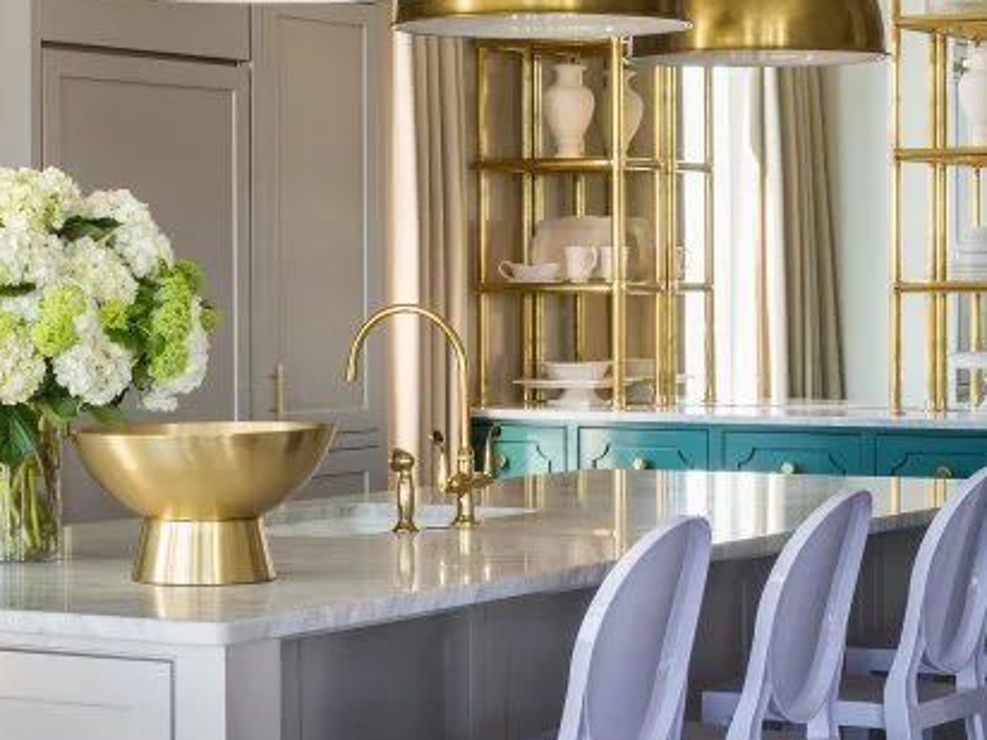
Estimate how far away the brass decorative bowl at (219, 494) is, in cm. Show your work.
Endpoints: (72, 444), (332, 441)
Physical size ≈ 34.4 cm
Apparent size = sqrt((332 - 72)^2 + (444 - 441)^2) = 260 px
Focal length ≈ 2890 px
Distance = focal length * physical size / apparent size = 2890 * 34.4 / 260 = 382.4 cm
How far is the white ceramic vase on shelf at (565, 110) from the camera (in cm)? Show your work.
Endpoints: (568, 61), (568, 159)
Physical size ≈ 30.4 cm
Apparent size = 159 - 61 = 98 px
Distance = focal length * physical size / apparent size = 2890 * 30.4 / 98 = 896.5 cm
